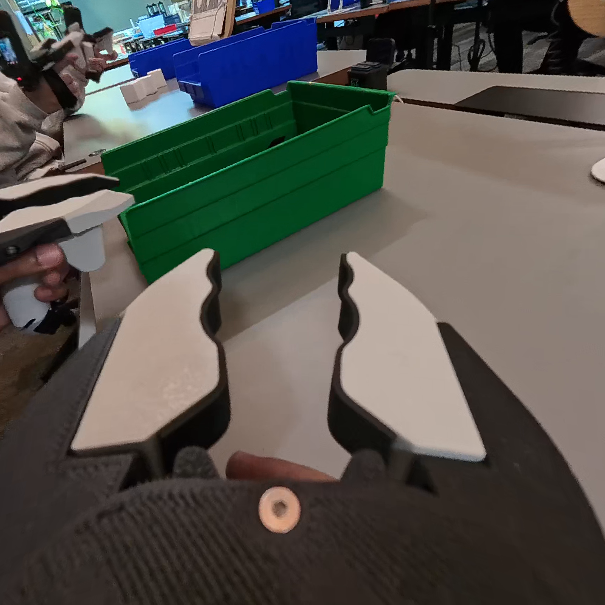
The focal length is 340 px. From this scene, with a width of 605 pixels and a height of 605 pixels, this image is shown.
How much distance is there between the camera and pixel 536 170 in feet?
1.207

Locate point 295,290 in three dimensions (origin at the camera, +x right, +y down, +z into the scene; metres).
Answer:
(-0.008, -0.013, 0.307)

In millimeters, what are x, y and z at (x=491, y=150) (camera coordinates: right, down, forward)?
(228, -188, 418)

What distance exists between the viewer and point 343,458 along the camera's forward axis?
7.97 inches

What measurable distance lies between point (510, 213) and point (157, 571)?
1.213 ft

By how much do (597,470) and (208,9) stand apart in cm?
132.5

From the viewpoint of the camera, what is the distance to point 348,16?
202.6cm

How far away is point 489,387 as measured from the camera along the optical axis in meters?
0.080

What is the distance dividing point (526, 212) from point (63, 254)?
1.298 feet

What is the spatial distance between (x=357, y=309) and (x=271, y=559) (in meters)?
0.064

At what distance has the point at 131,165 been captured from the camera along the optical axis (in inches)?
16.32

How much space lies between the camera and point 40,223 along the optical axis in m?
0.217

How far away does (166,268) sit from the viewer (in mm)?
309

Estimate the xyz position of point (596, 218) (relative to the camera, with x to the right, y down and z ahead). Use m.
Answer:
(0.246, -0.073, 0.300)

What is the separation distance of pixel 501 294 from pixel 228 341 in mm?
211

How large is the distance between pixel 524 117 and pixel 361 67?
1.059 feet

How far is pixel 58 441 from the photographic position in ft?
0.204

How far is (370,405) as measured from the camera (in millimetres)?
74
